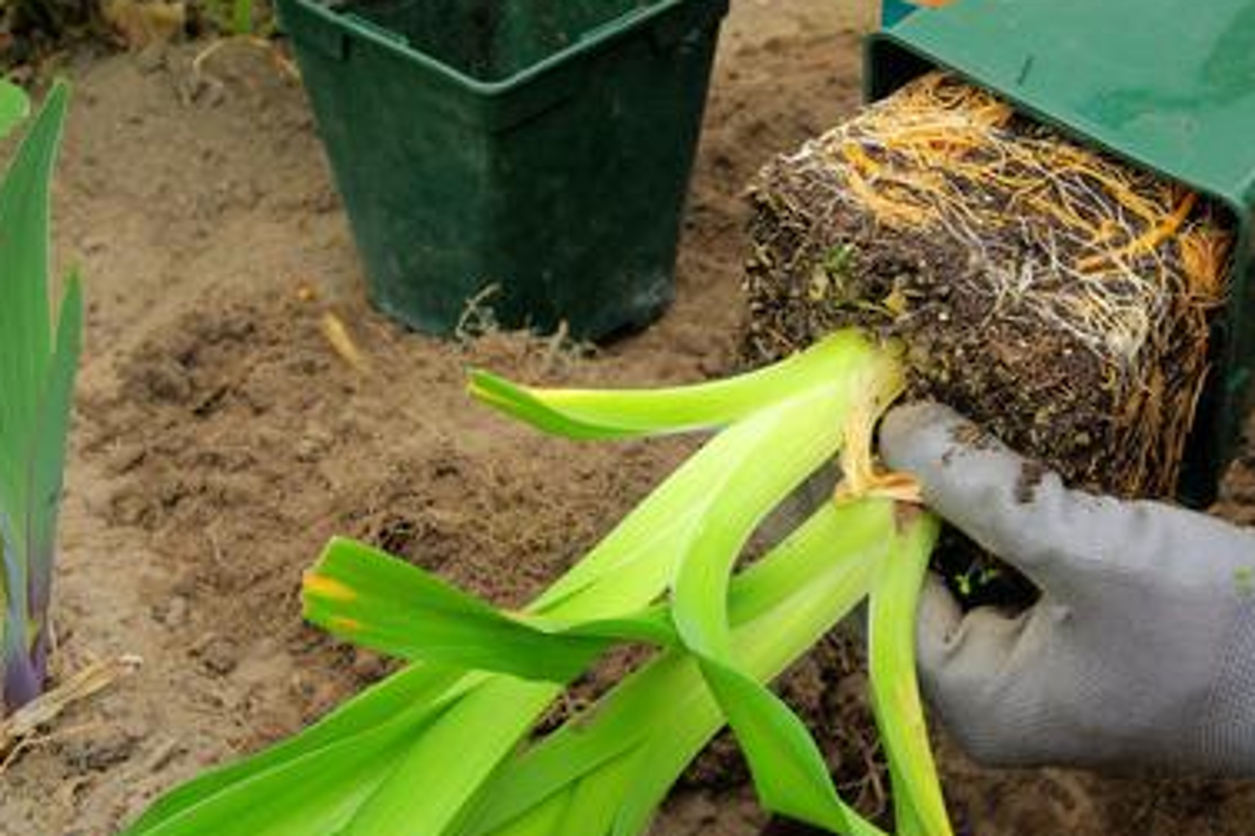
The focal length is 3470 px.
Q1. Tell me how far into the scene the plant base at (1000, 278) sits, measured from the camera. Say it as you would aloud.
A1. ninety-four centimetres

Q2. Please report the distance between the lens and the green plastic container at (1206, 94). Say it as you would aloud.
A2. ninety-nine centimetres

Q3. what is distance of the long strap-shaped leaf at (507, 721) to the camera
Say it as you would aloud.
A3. eighty-nine centimetres

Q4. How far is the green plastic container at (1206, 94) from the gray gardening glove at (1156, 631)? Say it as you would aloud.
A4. sixteen centimetres

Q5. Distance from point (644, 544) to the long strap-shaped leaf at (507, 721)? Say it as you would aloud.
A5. seven centimetres

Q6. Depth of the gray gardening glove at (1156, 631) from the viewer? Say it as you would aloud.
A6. ninety-four centimetres

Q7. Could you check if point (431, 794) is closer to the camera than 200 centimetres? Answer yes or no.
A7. yes

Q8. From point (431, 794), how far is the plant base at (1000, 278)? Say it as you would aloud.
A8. twenty-one centimetres

